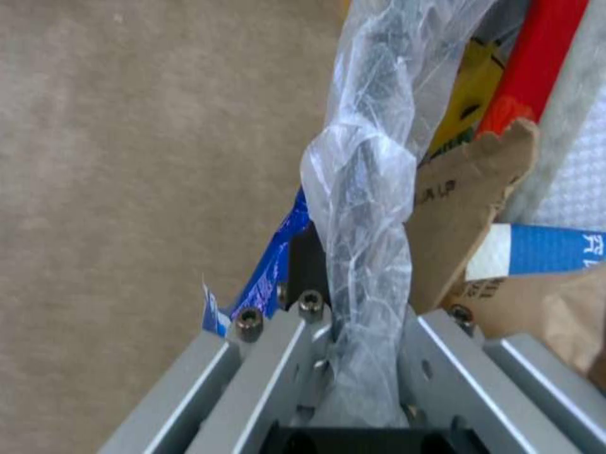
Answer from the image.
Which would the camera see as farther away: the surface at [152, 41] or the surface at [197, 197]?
That would be the surface at [152, 41].
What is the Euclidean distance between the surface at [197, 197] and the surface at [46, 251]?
I get 20.8 centimetres.
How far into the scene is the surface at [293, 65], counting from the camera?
Its depth is about 61.4 centimetres.
